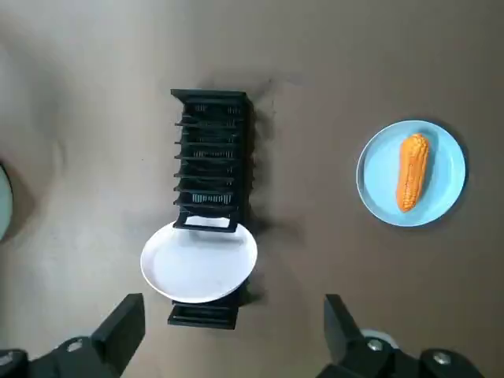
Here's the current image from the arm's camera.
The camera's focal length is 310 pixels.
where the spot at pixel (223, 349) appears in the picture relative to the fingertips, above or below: below
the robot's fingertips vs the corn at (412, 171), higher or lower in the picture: lower
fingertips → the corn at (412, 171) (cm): 44.9
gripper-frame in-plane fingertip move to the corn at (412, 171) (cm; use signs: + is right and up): [27.1, 4.6]
